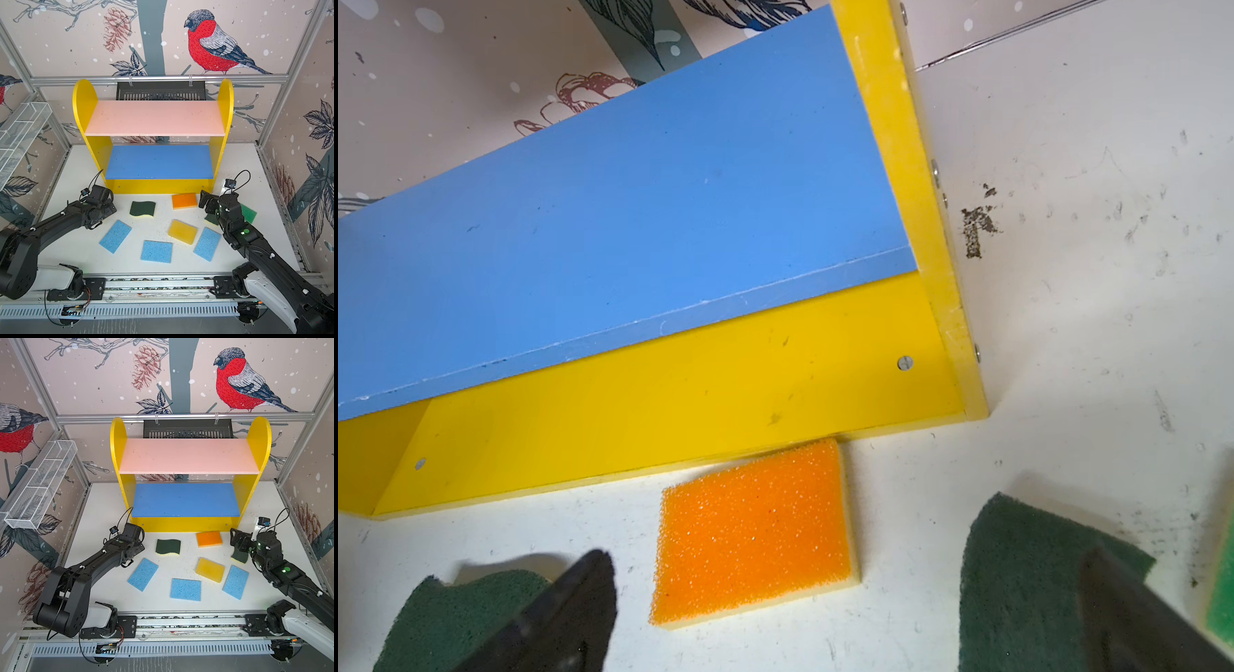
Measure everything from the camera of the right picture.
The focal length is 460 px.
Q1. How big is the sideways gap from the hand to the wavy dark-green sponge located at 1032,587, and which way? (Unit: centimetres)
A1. 7.8 cm to the right

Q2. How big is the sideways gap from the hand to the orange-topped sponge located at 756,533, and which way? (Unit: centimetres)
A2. 5.0 cm to the left

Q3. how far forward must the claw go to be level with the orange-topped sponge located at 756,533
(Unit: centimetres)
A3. ~11.3 cm

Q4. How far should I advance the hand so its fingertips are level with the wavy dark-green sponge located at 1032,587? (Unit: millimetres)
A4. ~64 mm

